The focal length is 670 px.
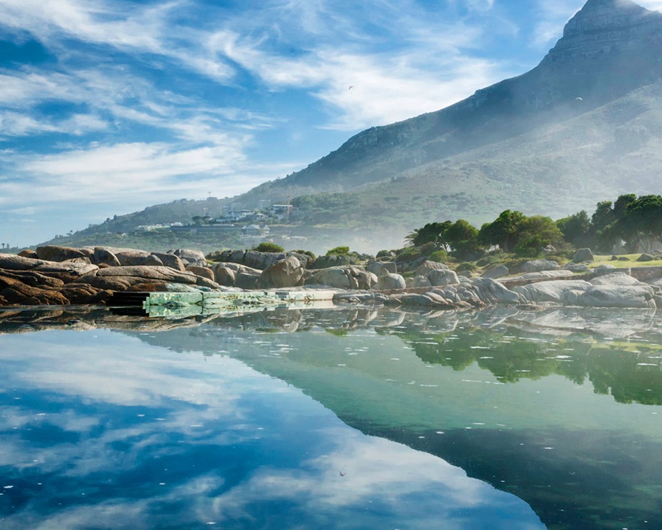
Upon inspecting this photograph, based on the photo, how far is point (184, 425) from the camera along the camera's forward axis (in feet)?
28.3

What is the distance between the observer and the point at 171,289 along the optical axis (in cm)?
3428

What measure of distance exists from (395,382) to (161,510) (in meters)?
7.13

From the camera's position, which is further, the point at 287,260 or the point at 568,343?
the point at 287,260

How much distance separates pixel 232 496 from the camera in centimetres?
601

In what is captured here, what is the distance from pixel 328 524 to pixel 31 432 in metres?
4.75

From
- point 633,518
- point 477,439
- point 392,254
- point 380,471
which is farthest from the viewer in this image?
point 392,254

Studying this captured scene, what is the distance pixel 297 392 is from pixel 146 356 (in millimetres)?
5260

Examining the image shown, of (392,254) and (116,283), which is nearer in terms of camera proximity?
(116,283)

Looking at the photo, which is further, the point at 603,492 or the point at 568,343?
the point at 568,343

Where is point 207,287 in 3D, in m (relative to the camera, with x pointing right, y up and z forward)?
(-6.90, -1.27, 37.88)

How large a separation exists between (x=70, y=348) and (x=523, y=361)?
34.5ft

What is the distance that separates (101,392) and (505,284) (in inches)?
1238

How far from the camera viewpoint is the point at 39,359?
1421 centimetres

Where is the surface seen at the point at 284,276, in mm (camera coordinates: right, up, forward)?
(-3059, -759, 44554)

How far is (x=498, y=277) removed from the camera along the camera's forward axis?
4711 centimetres

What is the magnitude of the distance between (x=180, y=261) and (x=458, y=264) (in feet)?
95.1

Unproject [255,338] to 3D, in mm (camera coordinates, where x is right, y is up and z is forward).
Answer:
(-2117, -2079, 18868)

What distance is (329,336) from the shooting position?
1977 cm

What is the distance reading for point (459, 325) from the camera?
961 inches

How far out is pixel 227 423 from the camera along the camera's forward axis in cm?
876

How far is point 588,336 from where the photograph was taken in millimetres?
20294

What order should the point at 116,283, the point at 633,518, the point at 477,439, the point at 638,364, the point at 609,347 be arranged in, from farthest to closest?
1. the point at 116,283
2. the point at 609,347
3. the point at 638,364
4. the point at 477,439
5. the point at 633,518
